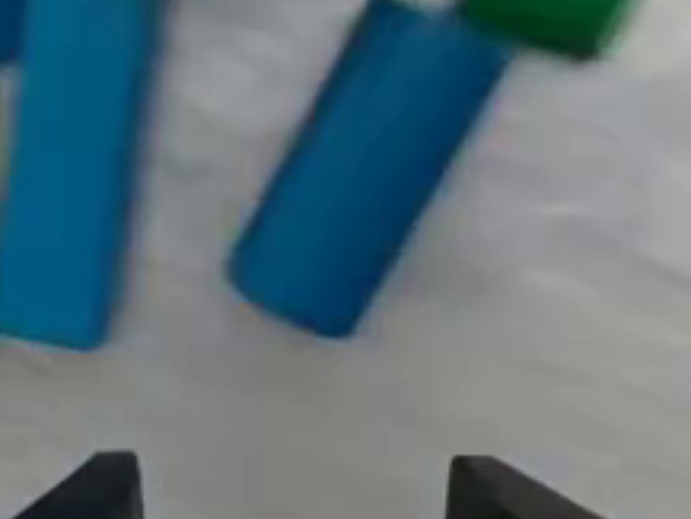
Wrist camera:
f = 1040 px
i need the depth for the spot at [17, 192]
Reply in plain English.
Roughly 20.3 centimetres.
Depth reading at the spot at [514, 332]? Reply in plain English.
Somewhere near 21.7 centimetres.
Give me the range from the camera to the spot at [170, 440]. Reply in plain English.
Somewhere near 22.4 centimetres.
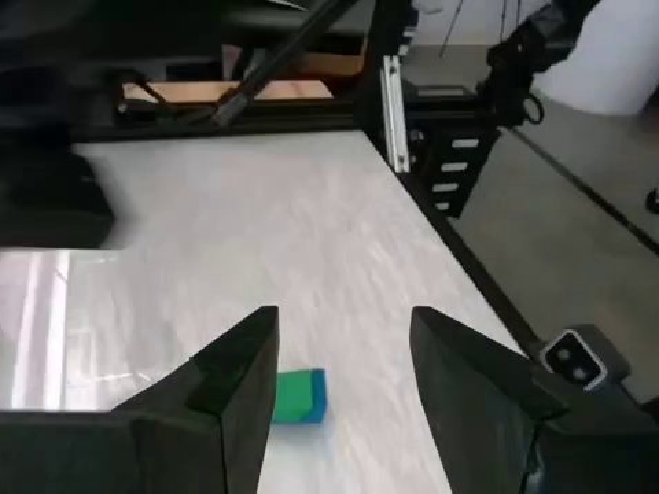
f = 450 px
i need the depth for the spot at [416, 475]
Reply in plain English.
Roughly 31.2 centimetres.
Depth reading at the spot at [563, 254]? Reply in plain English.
Somewhere near 179.1 centimetres.
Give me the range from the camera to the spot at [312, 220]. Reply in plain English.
Somewhere near 49.8 centimetres.
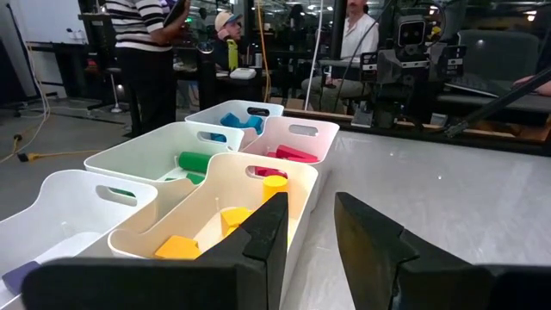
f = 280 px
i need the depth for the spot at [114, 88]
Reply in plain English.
Roughly 387.9 centimetres.
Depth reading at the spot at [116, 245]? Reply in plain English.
Somewhere near 21.7 centimetres.
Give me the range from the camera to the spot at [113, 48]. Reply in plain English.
Somewhere near 220.7 centimetres.
